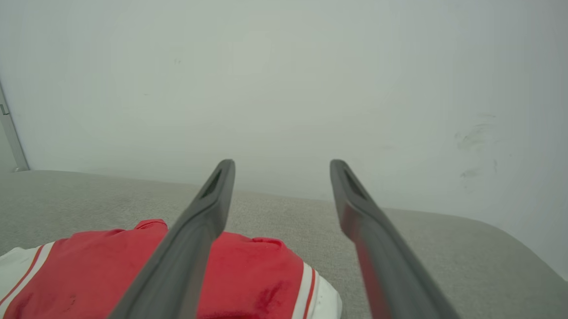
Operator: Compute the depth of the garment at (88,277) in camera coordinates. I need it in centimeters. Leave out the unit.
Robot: 22.7
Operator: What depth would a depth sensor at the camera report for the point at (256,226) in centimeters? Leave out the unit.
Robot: 36.7
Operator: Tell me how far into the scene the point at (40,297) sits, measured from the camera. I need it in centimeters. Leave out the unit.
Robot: 20.6
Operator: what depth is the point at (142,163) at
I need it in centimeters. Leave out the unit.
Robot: 71.5
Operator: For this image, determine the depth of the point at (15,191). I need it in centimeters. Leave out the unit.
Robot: 43.2
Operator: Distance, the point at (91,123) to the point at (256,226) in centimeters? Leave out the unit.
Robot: 66.5
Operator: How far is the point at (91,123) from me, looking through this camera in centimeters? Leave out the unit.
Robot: 69.4
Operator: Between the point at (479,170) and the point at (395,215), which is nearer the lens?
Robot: point at (395,215)
